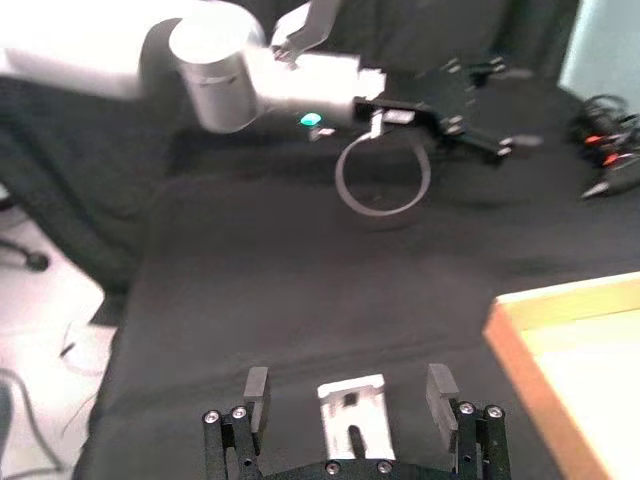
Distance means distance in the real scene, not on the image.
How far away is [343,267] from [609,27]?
0.919 m

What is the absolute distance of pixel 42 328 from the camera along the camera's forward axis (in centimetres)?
115.3

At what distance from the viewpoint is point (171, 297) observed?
0.323 metres

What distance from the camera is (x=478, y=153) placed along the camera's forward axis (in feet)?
1.027

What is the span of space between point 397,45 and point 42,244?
4.411 feet

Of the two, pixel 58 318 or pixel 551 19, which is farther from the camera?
pixel 58 318

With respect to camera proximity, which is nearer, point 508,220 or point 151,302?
point 151,302

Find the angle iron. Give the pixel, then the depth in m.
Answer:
(352,425), 0.234 m

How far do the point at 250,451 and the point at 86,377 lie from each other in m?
1.130

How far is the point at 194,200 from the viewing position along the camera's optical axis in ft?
1.363

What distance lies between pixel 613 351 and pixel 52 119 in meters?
0.959

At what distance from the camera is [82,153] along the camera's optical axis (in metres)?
0.842

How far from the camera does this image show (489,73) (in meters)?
0.342

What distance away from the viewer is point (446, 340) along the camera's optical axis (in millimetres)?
284

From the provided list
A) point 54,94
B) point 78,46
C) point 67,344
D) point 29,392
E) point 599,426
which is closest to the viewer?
point 599,426

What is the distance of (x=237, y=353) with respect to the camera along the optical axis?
28.3 centimetres

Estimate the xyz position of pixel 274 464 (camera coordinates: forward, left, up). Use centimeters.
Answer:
(22.8, 2.6, -13.0)

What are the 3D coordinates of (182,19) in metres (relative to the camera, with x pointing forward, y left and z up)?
(0.316, 0.111, 0.179)
